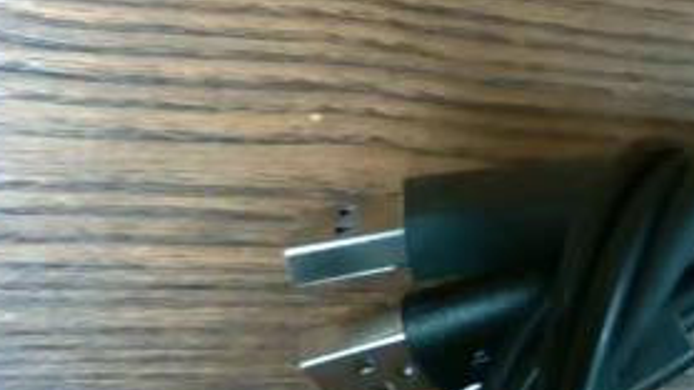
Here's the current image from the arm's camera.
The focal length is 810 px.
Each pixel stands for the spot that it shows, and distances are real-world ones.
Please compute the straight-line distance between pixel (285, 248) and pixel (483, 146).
Around 1.0 inches, point to point.
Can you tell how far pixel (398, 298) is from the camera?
Somewhere near 3.9 inches.
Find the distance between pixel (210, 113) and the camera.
The camera is 3.8 inches from pixel (210, 113).
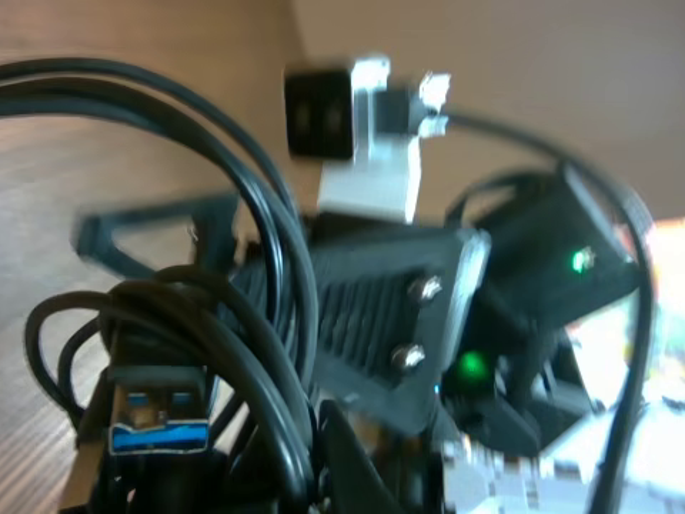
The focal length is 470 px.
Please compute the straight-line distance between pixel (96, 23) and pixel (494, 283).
Around 12.3 inches, point to point.
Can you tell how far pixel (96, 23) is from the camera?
Somewhere near 12.2 inches.
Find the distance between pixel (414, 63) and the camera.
The camera is 28.9 inches from pixel (414, 63).
